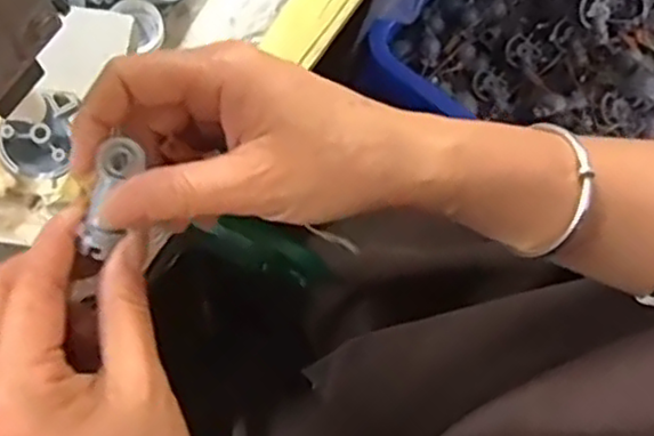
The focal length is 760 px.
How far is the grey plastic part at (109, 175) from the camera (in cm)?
27.9
